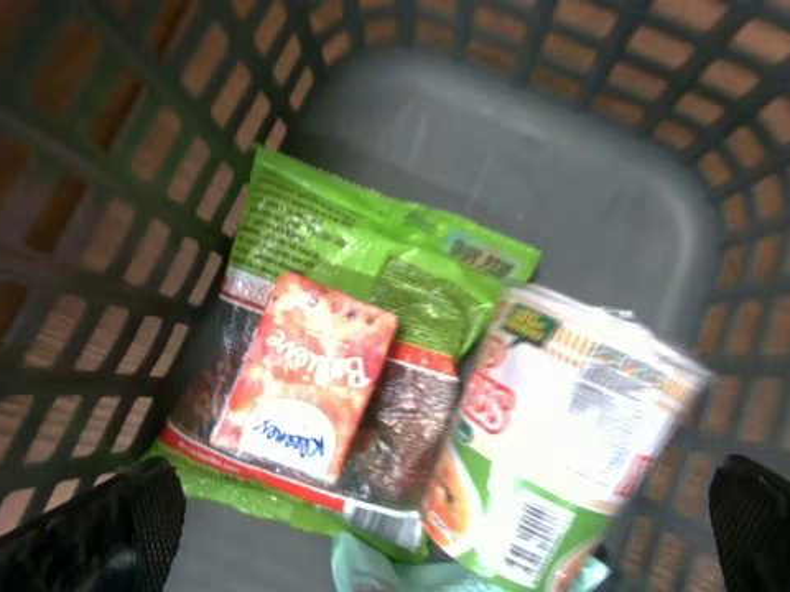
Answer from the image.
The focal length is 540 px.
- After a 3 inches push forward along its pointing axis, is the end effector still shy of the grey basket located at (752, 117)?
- Yep
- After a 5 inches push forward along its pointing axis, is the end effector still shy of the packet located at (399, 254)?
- Yep
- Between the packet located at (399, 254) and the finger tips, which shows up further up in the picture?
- The packet located at (399, 254)
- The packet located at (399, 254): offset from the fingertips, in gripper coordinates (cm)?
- Left 2.3 centimetres, down 2.1 centimetres, forward 16.5 centimetres
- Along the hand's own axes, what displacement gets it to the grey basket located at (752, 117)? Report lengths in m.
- Right 0.135 metres, up 0.040 metres, forward 0.176 metres
